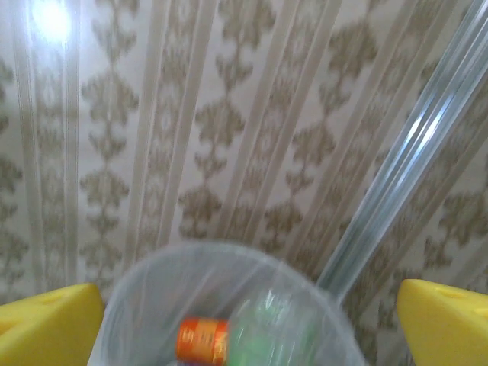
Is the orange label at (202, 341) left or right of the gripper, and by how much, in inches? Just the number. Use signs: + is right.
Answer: -2.4
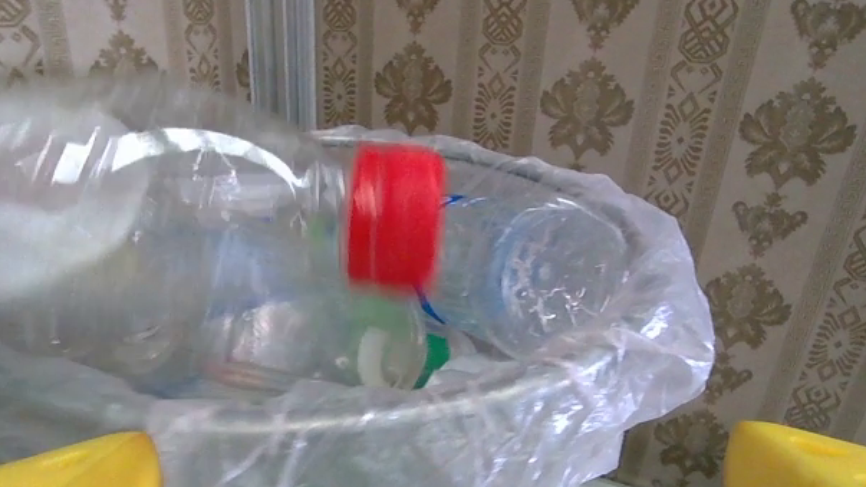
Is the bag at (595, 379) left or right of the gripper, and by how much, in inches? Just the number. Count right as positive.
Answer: 1.5
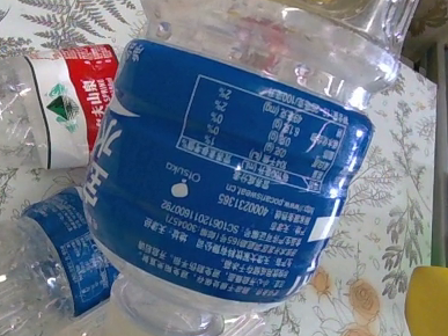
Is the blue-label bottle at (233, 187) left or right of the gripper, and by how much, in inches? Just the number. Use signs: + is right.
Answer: 0.4
